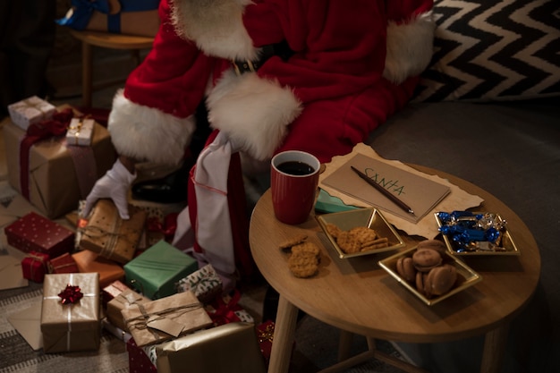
* **deeper object, the gold rectangular dish at pixel 448,258 vs the kraft paper wrapped parcel at pixel 71,312:** kraft paper wrapped parcel
